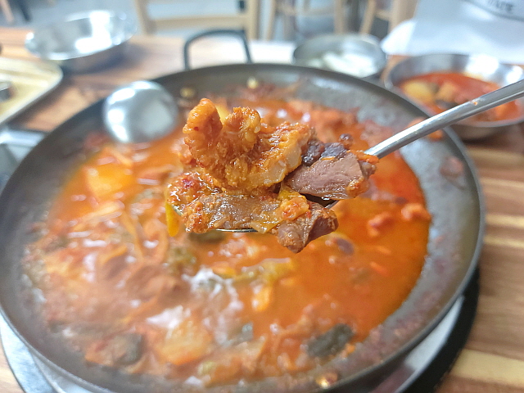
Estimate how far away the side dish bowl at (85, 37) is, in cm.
55.4
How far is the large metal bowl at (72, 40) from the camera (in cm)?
55.4
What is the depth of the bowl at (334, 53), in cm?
46.2
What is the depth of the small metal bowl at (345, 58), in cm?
46.2
